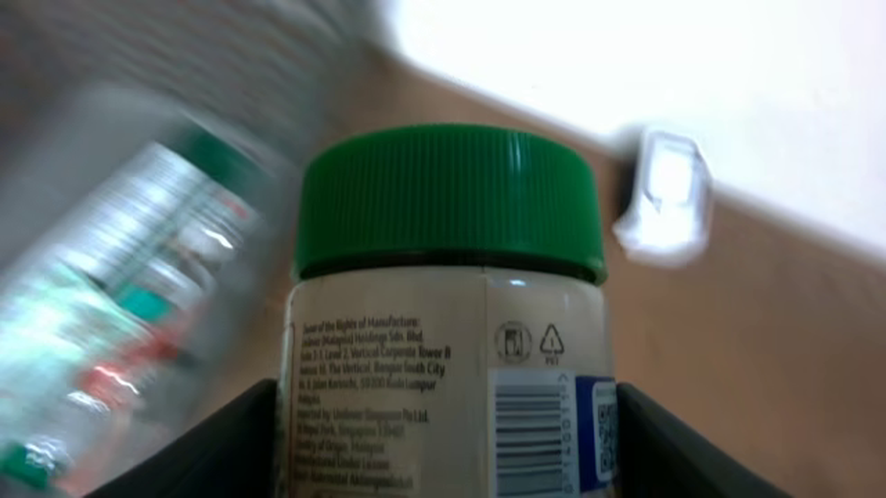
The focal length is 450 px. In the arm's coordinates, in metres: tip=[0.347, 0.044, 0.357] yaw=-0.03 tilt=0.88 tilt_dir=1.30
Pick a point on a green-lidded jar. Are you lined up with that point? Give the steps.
Green-lidded jar: at (447, 378)
Where the gripper would land if lowered straight down: (442, 408)
Gap right in the image ~ -0.008 m
Gap up in the image ~ 0.003 m
Image right, in the arm's axes = (cos(yaw), sin(yaw)) = (cos(-0.03), sin(-0.03)) = (1.000, -0.030)
Image up, in the arm's axes = (-sin(yaw), cos(yaw)) = (0.030, 1.000)
Move = gap right * image right + gap up * image up = -0.008 * (1.000, -0.030) + 0.003 * (0.030, 1.000) = (-0.008, 0.003) m
Goal = tip + move = (0.347, 0.044) + (-0.008, 0.003) = (0.339, 0.047) m
Length of the move = sqrt((-0.008)**2 + 0.003**2) = 0.009 m
Lined up (within 0.02 m)? 0.009 < 0.02, so yes
